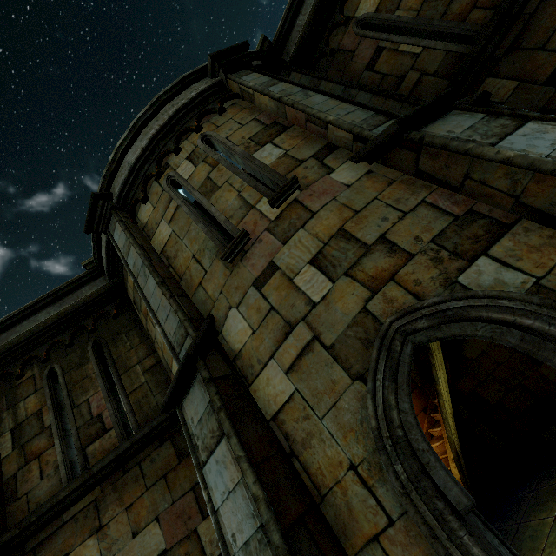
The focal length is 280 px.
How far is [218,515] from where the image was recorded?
8.93ft

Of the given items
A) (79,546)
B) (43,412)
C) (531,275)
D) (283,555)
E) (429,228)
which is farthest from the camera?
(43,412)

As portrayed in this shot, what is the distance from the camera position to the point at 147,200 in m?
5.52

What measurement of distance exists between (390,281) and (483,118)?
2046 mm

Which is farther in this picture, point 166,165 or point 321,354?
point 166,165

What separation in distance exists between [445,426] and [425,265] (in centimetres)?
687

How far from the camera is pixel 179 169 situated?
5.20 metres

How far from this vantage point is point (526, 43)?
148 inches

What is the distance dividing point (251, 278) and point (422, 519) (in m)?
2.78

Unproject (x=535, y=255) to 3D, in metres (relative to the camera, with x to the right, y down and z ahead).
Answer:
(2.26, -0.19, 2.44)

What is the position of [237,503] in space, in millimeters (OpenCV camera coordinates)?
(-367, 2046, 2523)

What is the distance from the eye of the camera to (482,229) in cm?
273

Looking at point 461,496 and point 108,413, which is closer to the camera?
point 461,496

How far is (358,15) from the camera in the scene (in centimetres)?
545

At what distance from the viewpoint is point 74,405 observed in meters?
5.36

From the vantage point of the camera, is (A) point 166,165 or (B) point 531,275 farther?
(A) point 166,165

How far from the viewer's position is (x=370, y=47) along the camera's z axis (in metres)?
5.27

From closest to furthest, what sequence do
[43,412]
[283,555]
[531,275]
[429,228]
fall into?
[283,555]
[531,275]
[429,228]
[43,412]

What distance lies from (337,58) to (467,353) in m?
9.74

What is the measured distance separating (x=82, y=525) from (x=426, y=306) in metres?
5.73

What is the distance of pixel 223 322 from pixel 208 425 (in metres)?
1.30

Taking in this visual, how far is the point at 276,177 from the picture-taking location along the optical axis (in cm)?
406

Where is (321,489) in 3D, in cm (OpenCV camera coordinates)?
(41, 197, 259)
